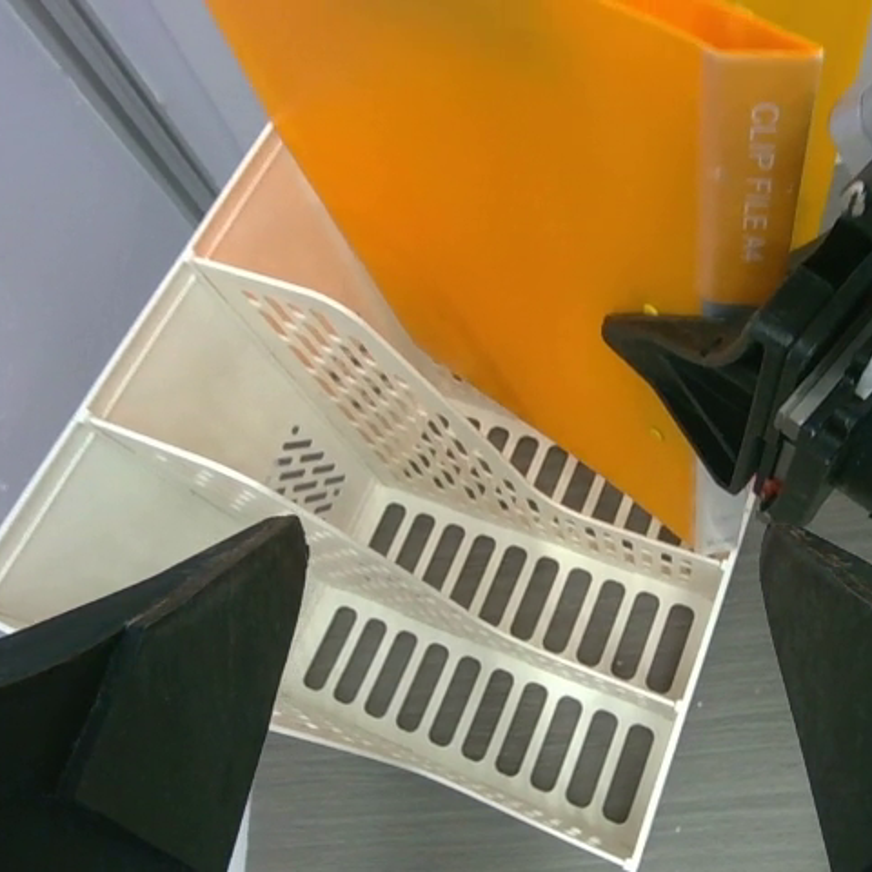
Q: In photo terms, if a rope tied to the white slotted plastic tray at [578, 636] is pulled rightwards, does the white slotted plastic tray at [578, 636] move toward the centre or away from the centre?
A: away from the centre
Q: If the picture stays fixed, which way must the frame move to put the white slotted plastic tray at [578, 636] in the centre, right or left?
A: right
